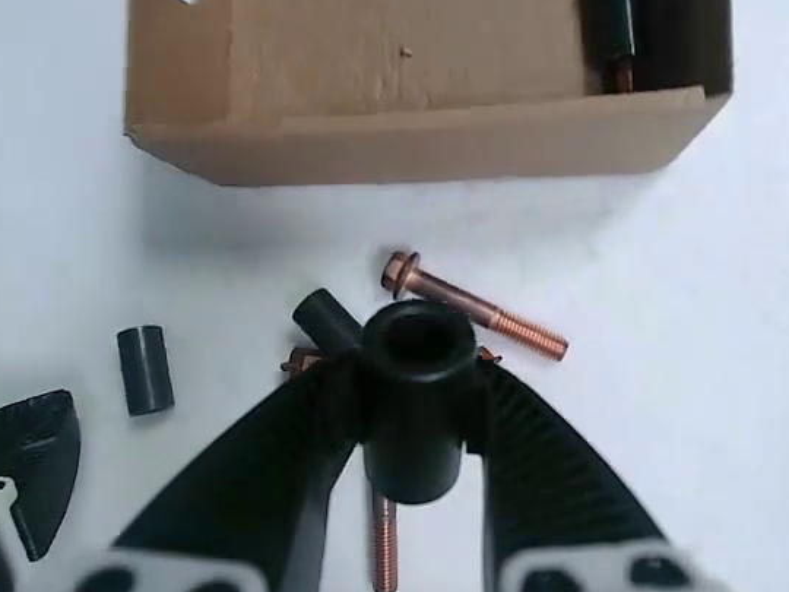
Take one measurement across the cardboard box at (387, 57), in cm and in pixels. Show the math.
True span ≈ 19.7 cm
Edges: (127, 57), (731, 57)
Span in the image = 731 − 127 = 604 px
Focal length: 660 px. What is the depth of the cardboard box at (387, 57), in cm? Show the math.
Depth = focal length × true span / span in the image = 660 × 19.7 / 604 = 21.5 cm
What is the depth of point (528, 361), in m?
0.252
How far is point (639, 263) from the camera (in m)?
0.250
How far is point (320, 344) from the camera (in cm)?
25.3
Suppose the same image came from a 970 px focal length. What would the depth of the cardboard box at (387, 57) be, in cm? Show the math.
Depth = focal length × true span / span in the image = 970 × 19.7 / 604 = 31.6 cm
